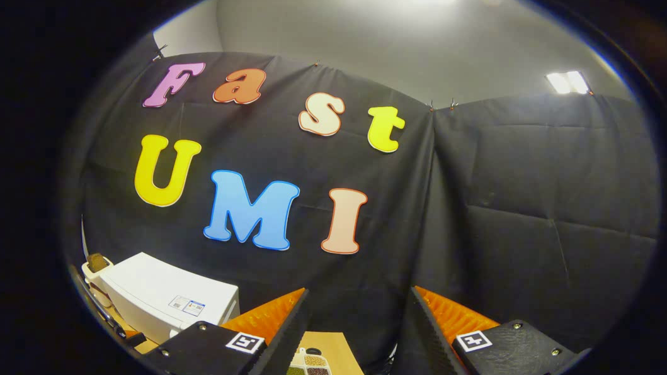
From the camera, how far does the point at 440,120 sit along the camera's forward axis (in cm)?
85.3

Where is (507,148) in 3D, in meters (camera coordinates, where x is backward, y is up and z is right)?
(-0.541, 0.199, 0.608)

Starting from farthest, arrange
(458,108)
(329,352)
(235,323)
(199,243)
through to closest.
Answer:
(458,108)
(199,243)
(329,352)
(235,323)

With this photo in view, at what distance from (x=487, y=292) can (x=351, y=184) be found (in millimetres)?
647

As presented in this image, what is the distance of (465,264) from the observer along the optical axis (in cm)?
55.0

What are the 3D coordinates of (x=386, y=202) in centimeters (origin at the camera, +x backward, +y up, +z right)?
(-78.1, -6.1, 20.4)

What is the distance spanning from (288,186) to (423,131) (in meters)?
0.653

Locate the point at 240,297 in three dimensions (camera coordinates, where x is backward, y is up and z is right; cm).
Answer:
(-63.1, -45.3, -37.5)

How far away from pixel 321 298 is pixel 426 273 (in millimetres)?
417

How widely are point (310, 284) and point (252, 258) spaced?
0.792ft

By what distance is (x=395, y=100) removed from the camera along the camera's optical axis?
0.856 m

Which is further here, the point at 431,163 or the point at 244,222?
the point at 431,163

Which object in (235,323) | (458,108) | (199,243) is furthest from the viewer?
(458,108)

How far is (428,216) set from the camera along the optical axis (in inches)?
27.85

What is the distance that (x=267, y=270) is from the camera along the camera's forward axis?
0.668 metres

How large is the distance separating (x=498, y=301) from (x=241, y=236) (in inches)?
35.22

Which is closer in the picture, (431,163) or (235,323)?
(235,323)

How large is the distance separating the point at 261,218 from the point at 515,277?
2.827 feet

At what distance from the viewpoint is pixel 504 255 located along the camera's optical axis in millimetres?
440

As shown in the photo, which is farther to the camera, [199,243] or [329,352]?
[199,243]

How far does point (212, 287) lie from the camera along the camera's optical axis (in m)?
0.469

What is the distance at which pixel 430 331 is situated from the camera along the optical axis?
0.236ft

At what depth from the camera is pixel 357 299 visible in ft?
2.375
